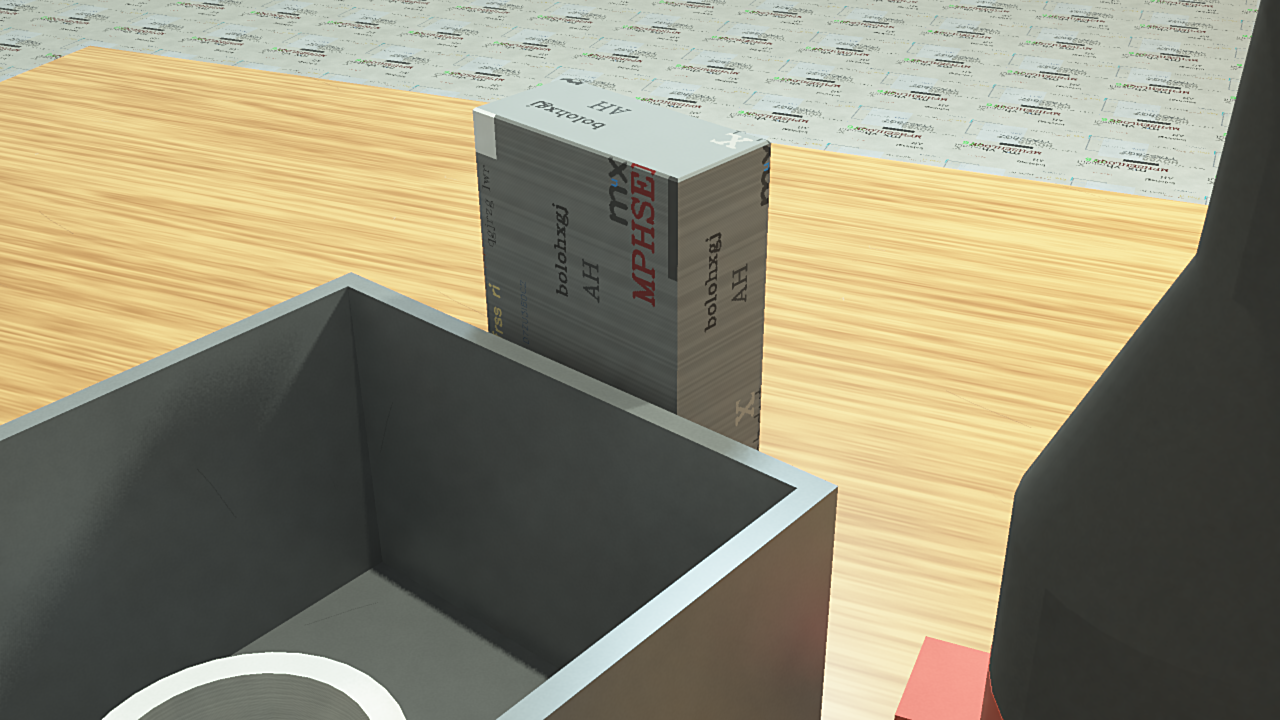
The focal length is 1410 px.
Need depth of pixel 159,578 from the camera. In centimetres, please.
45.6 centimetres
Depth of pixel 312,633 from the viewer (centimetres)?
50.1 centimetres
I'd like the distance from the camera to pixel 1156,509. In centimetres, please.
21.9 centimetres
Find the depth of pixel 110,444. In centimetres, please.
42.5 centimetres
